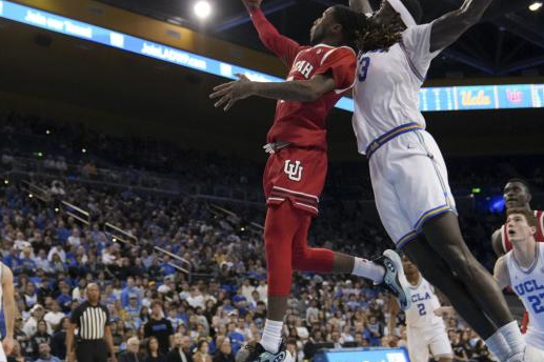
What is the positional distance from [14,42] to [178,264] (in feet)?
22.9

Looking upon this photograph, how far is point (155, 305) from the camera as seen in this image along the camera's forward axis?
13598 mm

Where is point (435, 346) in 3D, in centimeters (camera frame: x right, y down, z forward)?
(186, 189, 943)

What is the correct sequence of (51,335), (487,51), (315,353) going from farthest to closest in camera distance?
(487,51) → (315,353) → (51,335)

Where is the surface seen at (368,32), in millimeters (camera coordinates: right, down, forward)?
(529, -815, 4524)

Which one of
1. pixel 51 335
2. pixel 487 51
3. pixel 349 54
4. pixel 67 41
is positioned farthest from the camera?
pixel 487 51

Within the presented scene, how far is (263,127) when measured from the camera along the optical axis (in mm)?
30214

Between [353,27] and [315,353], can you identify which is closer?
[353,27]

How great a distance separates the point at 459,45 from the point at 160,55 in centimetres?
1039

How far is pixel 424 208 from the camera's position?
409cm

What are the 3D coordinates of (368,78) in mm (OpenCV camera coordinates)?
(515, -547, 4410)

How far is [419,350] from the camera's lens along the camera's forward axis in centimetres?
944

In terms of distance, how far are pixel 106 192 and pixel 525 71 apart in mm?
15831

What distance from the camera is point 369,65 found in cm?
443

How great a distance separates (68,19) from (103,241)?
17.2ft

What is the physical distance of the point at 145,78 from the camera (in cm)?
2376

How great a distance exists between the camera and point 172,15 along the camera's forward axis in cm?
2145

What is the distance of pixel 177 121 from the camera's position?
28503 mm

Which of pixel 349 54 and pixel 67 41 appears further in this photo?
pixel 67 41

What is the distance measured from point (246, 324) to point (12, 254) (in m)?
4.63

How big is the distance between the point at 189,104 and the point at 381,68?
22.5 meters

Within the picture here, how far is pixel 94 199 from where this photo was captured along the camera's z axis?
21.4 meters
